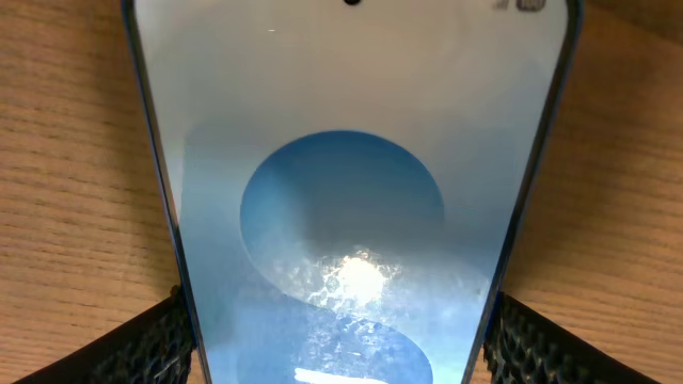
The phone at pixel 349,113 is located 5.7 cm from the end effector's fingertips.
